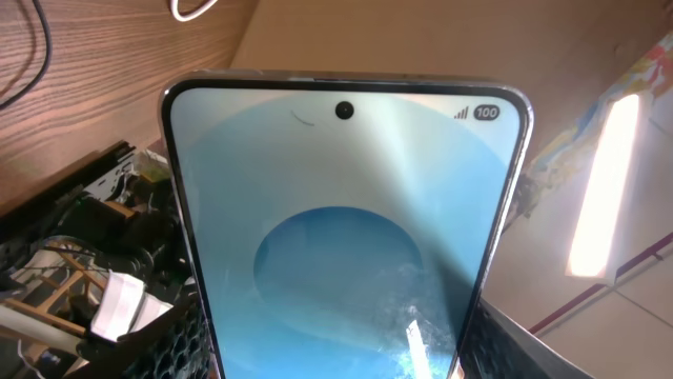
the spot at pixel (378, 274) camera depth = 8.2 centimetres
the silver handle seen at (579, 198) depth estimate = not in view
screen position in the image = (342, 242)
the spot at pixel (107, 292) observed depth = 49.7 centimetres
